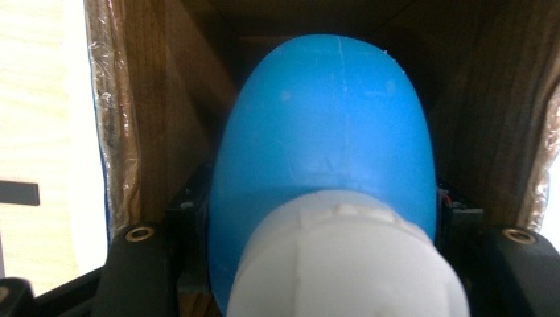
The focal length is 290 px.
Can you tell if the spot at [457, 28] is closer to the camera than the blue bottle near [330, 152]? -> no
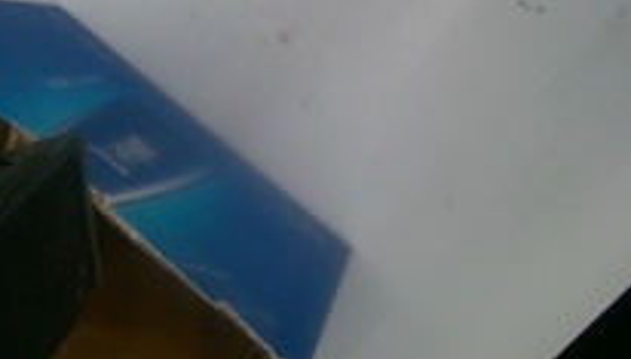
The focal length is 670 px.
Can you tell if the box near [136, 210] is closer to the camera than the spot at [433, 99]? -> yes
